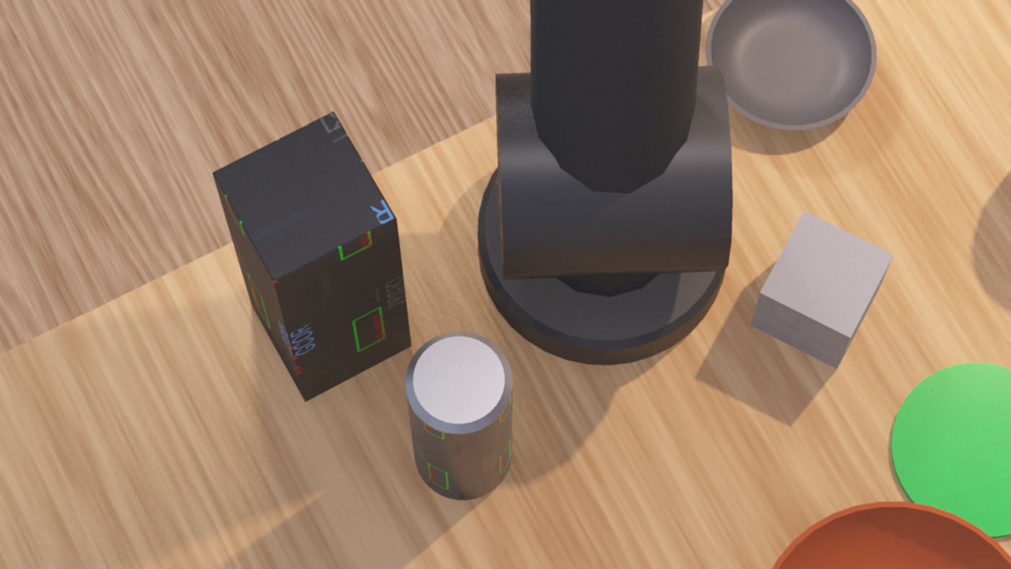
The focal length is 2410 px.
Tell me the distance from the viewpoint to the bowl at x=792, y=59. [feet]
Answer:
approx. 4.6 feet
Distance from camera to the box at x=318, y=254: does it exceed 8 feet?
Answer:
nope
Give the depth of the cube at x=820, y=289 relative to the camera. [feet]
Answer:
approx. 4.2 feet
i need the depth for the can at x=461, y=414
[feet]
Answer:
approx. 3.9 feet
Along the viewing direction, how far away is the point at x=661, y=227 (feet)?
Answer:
approx. 4.0 feet
